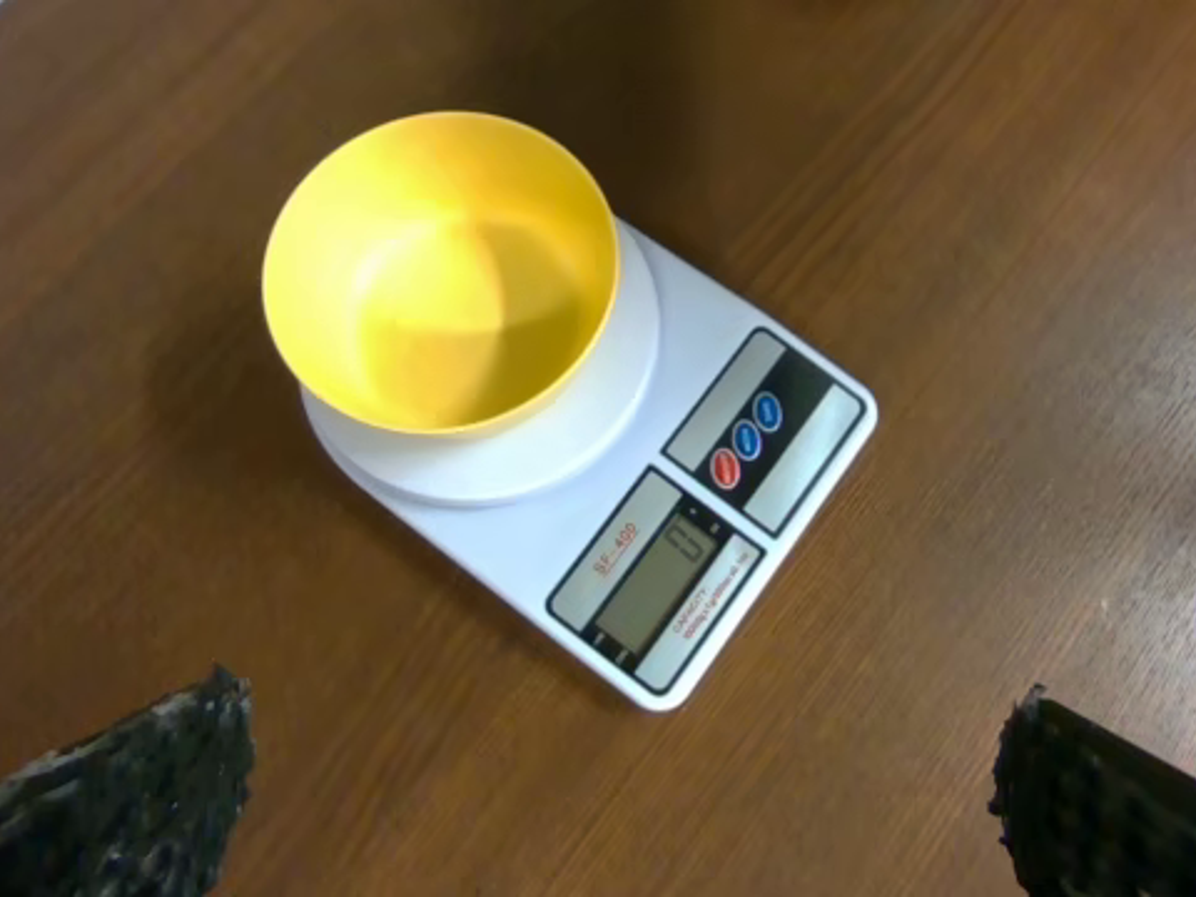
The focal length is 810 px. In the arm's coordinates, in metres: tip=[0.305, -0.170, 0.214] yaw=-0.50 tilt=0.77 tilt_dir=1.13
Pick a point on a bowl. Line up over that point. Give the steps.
Bowl: pixel (439, 275)
Spot straight below the gripper: (662, 719)
Gap right in the picture ≈ -0.086 m
Gap up in the picture ≈ 0.164 m
Picture right, in the arm's axes = (cos(yaw), sin(yaw)) = (cos(-0.50), sin(-0.50)) = (0.878, -0.479)
Picture up, in the arm's axes = (-sin(yaw), cos(yaw)) = (0.479, 0.878)
Move = gap right * picture right + gap up * picture up = -0.086 * (0.878, -0.479) + 0.164 * (0.479, 0.878) = (0.003, 0.185) m
Target = tip + move = (0.305, -0.170) + (0.003, 0.185) = (0.308, 0.015) m
Distance to move = sqrt(0.003^2 + 0.185^2) = 0.185 m
Already lined up (within 0.02 m)? 0.185 >= 0.02, so no
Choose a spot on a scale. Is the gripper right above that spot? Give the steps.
Scale: pixel (708, 539)
Spot straight below the gripper: (662, 719)
Gap right in the picture ≈ 0.019 m
Gap up in the picture ≈ 0.066 m
Picture right, in the arm's axes = (cos(yaw), sin(yaw)) = (cos(-0.50), sin(-0.50)) = (0.878, -0.479)
Picture up, in the arm's axes = (-sin(yaw), cos(yaw)) = (0.479, 0.878)
Move = gap right * picture right + gap up * picture up = 0.019 * (0.878, -0.479) + 0.066 * (0.479, 0.878) = (0.048, 0.049) m
Target = tip + move = (0.305, -0.170) + (0.048, 0.049) = (0.353, -0.121) m
Distance to move = sqrt(0.048^2 + 0.049^2) = 0.069 m
Lined up (within 0.02 m)? 0.069 >= 0.02, so no
